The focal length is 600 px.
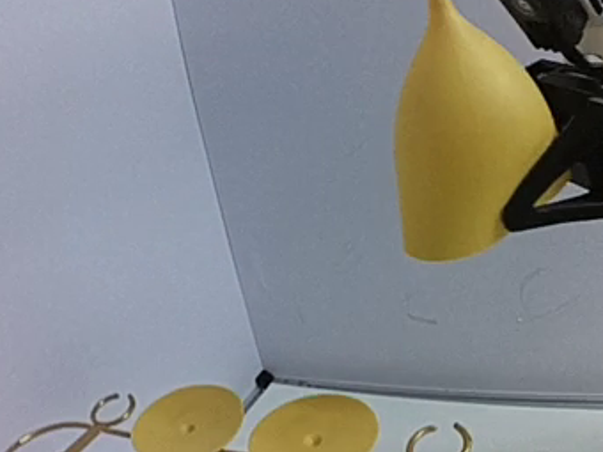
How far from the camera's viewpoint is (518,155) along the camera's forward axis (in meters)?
0.273

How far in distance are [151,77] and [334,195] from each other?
1.008 feet

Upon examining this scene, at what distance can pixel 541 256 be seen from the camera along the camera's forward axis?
0.754m

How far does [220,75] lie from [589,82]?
64.2 centimetres

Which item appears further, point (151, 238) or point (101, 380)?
point (151, 238)

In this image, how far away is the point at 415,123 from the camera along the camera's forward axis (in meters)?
0.281

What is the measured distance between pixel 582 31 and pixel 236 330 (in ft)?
2.600

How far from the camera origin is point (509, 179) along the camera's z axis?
0.277 metres

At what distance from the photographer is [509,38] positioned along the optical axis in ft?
2.183

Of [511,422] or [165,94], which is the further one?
[165,94]

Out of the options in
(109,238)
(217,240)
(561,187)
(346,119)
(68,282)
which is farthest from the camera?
(217,240)

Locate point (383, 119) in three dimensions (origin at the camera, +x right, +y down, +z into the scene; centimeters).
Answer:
(10.7, -13.9, 77.5)

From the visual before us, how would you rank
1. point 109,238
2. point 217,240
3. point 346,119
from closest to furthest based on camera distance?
point 109,238
point 346,119
point 217,240

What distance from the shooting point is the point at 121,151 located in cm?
76.0

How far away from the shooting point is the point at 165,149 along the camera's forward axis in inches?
33.04

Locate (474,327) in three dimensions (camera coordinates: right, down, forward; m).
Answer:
(0.247, 0.146, 0.835)

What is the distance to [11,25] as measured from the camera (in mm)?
598

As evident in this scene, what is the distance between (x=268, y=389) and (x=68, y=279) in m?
0.420

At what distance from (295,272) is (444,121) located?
679mm

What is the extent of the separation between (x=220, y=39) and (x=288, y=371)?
0.556m

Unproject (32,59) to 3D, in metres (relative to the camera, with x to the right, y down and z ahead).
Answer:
(-0.309, -0.187, 0.627)

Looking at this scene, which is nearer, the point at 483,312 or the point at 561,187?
the point at 561,187

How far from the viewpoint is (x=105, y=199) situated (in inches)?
28.93
